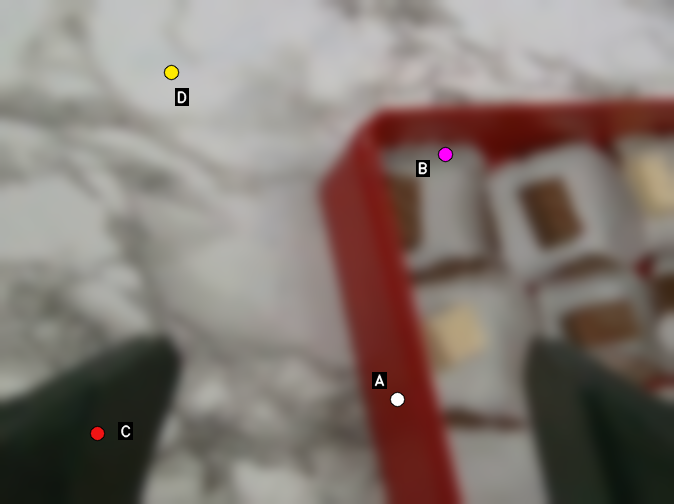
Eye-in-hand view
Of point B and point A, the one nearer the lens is point A.
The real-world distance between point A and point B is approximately 0.127 metres.
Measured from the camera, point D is 0.321 metres away.
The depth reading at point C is 0.114 metres.
